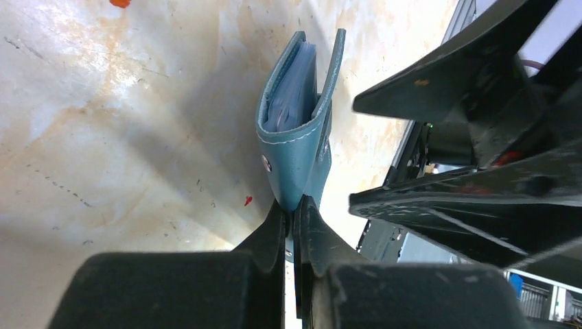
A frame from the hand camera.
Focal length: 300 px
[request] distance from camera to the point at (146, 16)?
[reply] 0.112 m
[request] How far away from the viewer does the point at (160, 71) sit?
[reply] 0.119 m
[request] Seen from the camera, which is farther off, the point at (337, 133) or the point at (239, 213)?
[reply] the point at (337, 133)
